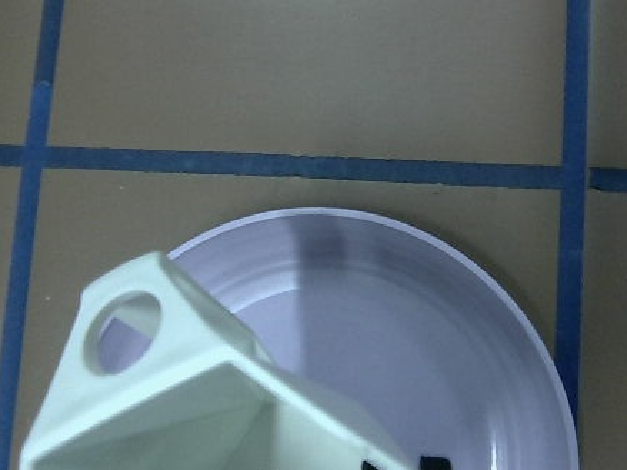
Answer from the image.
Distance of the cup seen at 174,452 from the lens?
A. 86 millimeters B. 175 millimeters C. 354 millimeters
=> B
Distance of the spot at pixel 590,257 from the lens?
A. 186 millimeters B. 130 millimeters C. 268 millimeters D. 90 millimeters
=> C
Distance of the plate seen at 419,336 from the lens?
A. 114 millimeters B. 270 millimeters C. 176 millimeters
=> B
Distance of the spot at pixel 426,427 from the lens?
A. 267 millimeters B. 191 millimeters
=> A
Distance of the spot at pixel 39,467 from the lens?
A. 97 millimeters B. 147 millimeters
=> B
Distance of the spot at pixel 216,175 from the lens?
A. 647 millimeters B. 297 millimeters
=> B
